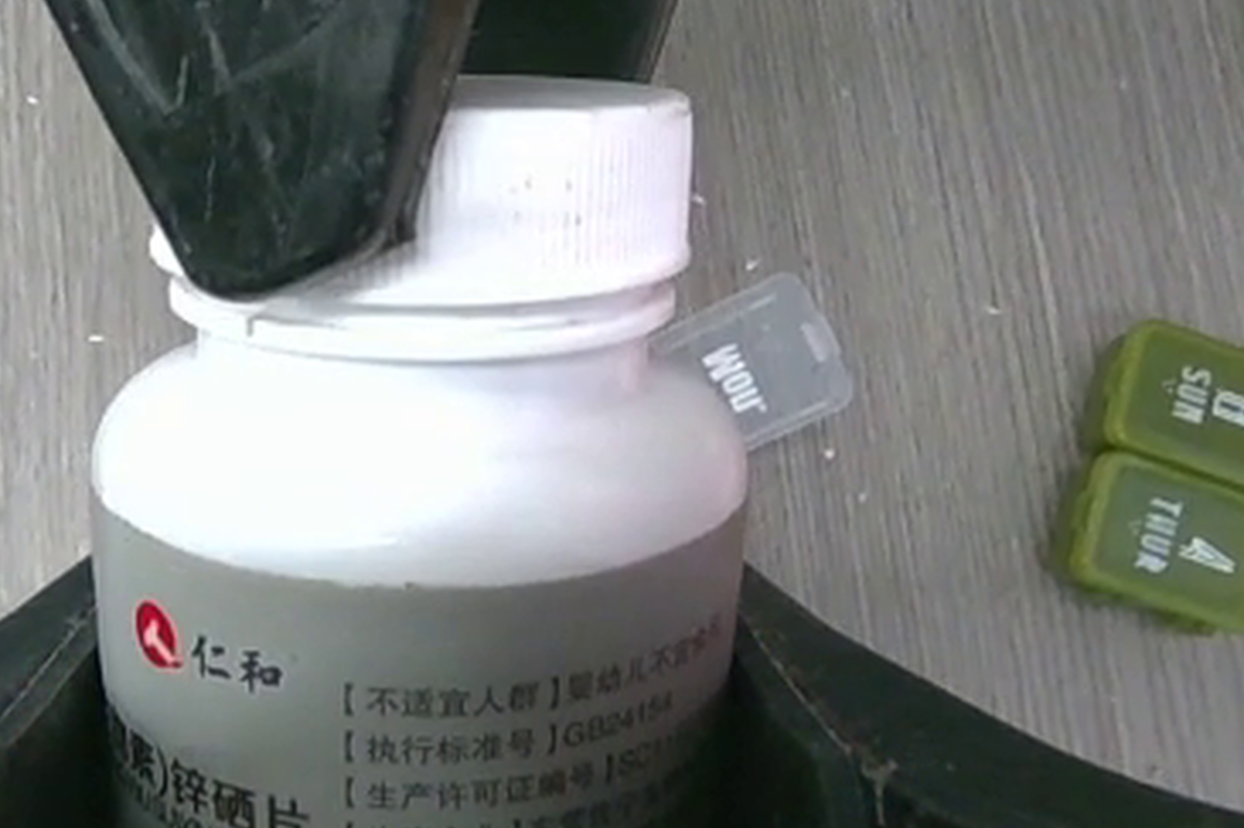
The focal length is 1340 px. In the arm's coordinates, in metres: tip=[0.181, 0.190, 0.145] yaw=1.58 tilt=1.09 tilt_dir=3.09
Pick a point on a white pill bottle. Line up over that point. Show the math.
White pill bottle: pixel (424, 526)
Spot straight below the gripper: (418, 550)
Gap right in the image ~ -0.006 m
Gap up in the image ~ -0.005 m
Image right, in the arm's axes = (cos(yaw), sin(yaw)) = (cos(1.58), sin(1.58)) = (-0.009, 1.000)
Image up, in the arm's axes = (-sin(yaw), cos(yaw)) = (-1.000, -0.009)
Move = gap right * image right + gap up * image up = -0.006 * (-0.009, 1.000) + (-0.005) * (-1.000, -0.009) = (0.005, -0.006) m
Target = tip + move = (0.181, 0.190) + (0.005, -0.006) = (0.186, 0.184) m
Distance to move = sqrt(0.005**2 + (-0.006)**2) = 0.008 m
Lined up to begin with (within 0.02 m)? 0.008 < 0.02, so yes
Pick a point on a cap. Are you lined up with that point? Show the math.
Cap: pixel (560, 178)
Spot straight below the gripper: (418, 550)
Gap right in the image ~ 0.002 m
Gap up in the image ~ 0.017 m
Image right, in the arm's axes = (cos(yaw), sin(yaw)) = (cos(1.58), sin(1.58)) = (-0.009, 1.000)
Image up, in the arm's axes = (-sin(yaw), cos(yaw)) = (-1.000, -0.009)
Move = gap right * image right + gap up * image up = 0.002 * (-0.009, 1.000) + 0.017 * (-1.000, -0.009) = (-0.017, 0.002) m
Target = tip + move = (0.181, 0.190) + (-0.017, 0.002) = (0.164, 0.192) m
Distance to move = sqrt((-0.017)**2 + 0.002**2) = 0.017 m
Lined up (within 0.02 m)? 0.017 < 0.02, so yes
